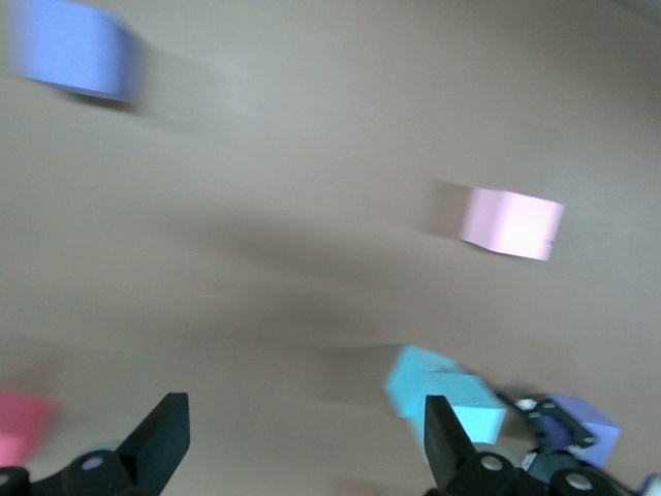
Is 200 mm more than the distance from the fingertips to the blue block at (414, 362)? Return a boolean. false
How much should the claw move across and up or down to aim at the resting block at (508, 222)? Roughly is fine. 180 mm to the right, 71 mm up
How far does the TCP still need to travel forward to reach the level of the resting block at (508, 222)? Roughly is fine. around 230 mm
